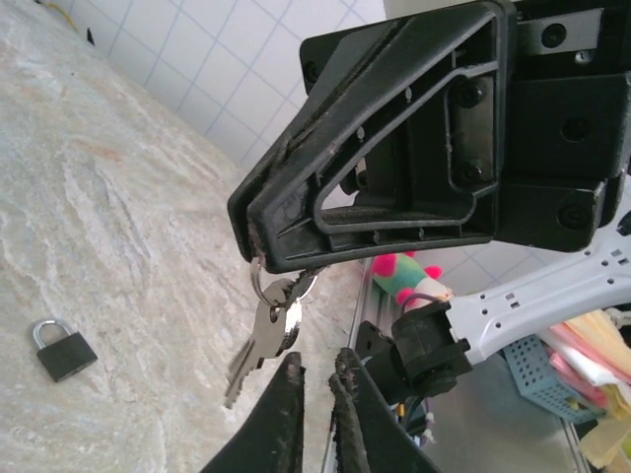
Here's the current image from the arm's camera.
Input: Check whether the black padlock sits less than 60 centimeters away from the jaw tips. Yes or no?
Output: Yes.
